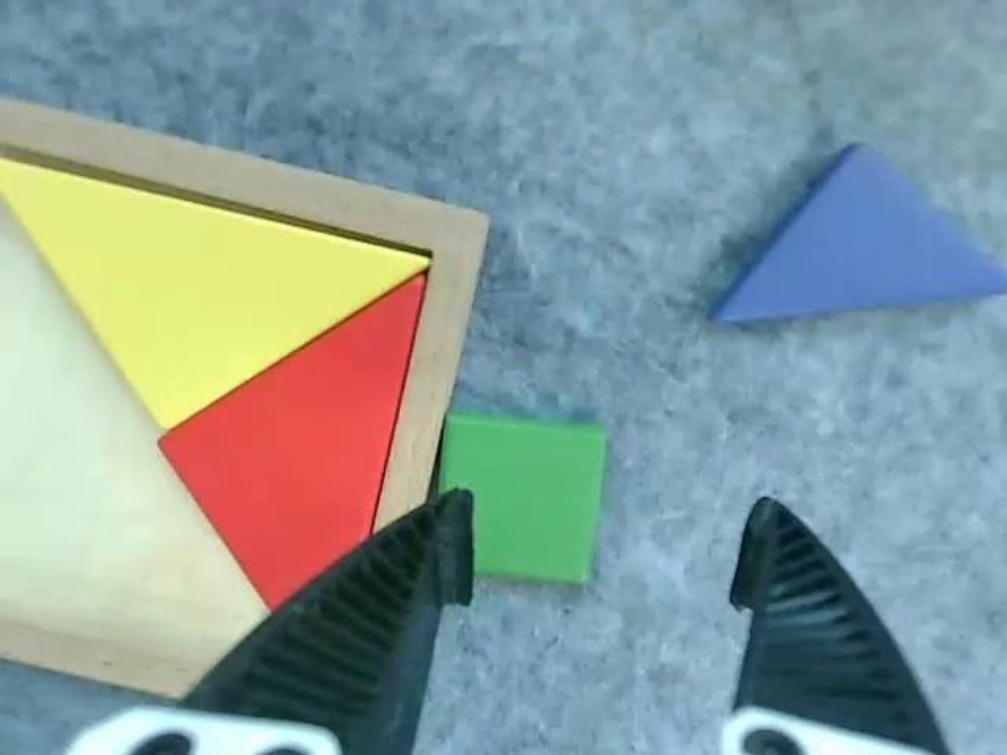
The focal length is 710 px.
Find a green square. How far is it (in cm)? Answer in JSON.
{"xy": [532, 472], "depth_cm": 15.2}
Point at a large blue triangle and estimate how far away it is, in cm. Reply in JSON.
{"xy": [866, 244], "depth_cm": 14.6}
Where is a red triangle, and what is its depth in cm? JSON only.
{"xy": [280, 460], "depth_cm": 15.1}
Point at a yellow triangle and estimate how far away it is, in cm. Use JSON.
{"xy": [197, 294], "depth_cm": 14.7}
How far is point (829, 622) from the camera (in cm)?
9.2
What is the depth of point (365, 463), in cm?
15.1
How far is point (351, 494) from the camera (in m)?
0.152
